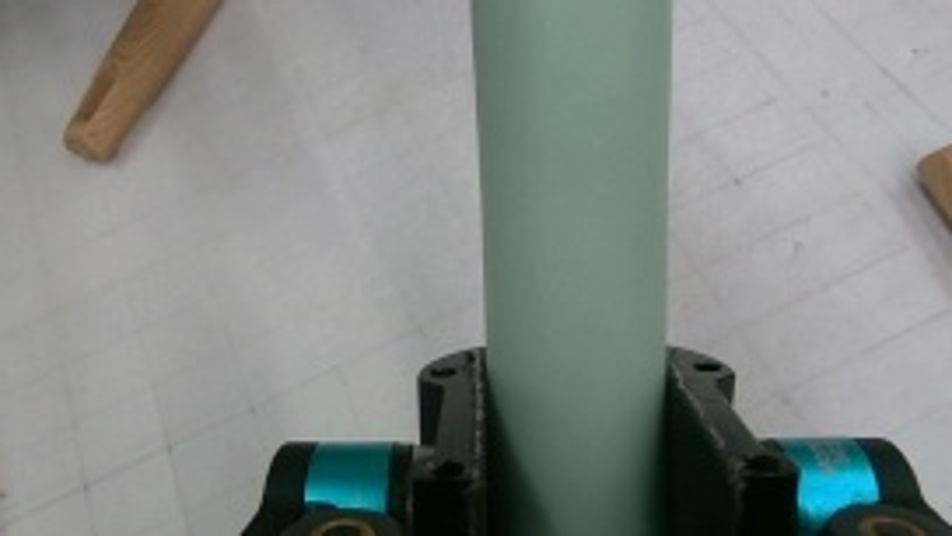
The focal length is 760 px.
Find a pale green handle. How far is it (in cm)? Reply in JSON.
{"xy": [568, 19], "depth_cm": 8.2}
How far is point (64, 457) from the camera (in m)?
0.199
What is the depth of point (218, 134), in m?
0.242
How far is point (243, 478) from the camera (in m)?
0.184
